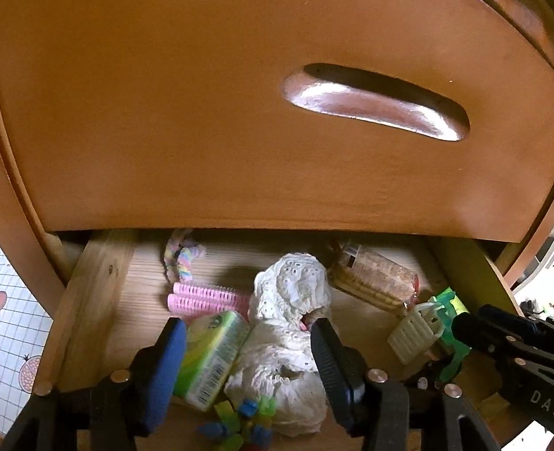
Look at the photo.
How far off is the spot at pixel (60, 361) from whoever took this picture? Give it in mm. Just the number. 99
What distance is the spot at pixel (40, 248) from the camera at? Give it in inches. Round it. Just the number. 5
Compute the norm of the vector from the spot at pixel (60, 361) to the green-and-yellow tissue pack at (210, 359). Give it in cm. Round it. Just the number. 9
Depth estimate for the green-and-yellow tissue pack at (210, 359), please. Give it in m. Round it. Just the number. 0.14
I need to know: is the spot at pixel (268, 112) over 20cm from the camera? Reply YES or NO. NO
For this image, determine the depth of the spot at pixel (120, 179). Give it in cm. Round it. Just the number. 11
